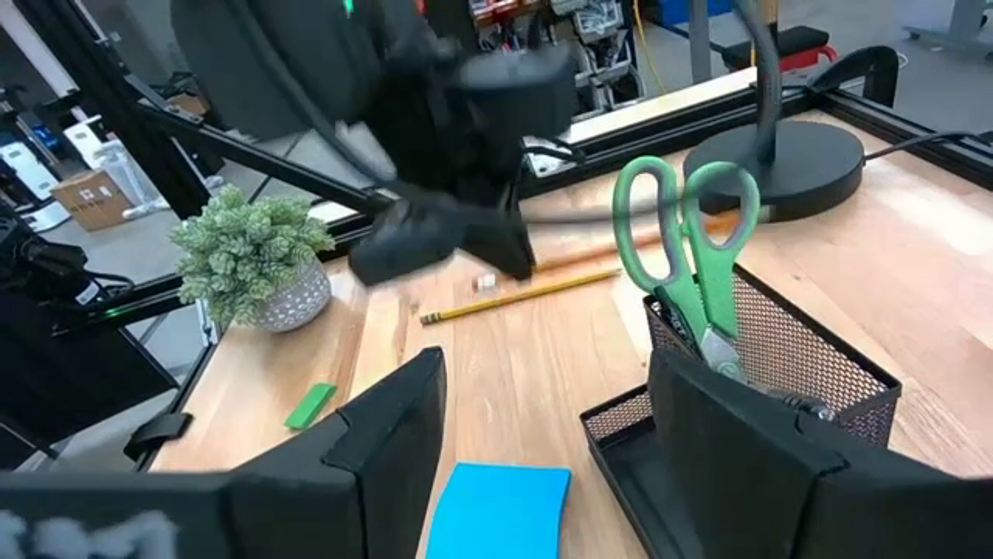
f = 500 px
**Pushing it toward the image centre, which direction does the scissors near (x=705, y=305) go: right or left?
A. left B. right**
A.

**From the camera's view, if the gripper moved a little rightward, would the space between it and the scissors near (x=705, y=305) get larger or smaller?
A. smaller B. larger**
A.

